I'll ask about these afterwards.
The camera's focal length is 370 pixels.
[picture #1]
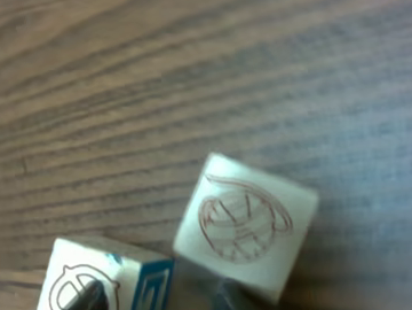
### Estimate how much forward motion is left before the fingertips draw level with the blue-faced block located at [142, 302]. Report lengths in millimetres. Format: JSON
{"answer_mm": 11}

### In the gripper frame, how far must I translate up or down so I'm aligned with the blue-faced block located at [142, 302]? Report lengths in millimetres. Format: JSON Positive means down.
{"down_mm": 11}

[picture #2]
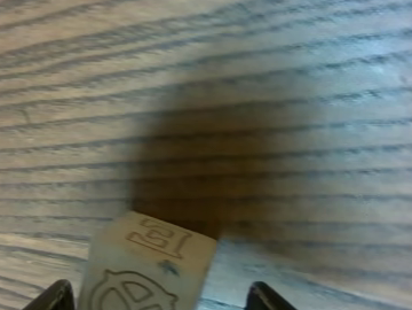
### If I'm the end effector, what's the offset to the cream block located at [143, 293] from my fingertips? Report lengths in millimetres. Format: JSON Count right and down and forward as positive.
{"right_mm": -3, "down_mm": -5, "forward_mm": -2}

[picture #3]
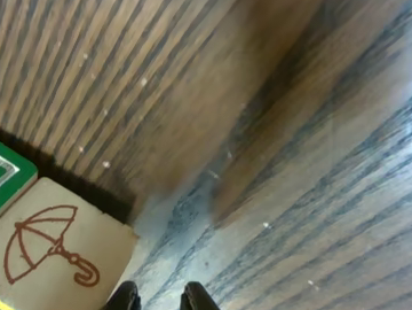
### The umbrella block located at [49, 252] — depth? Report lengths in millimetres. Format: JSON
{"answer_mm": 85}

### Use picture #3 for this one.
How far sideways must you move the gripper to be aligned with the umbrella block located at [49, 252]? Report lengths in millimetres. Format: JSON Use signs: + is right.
{"right_mm": -25}

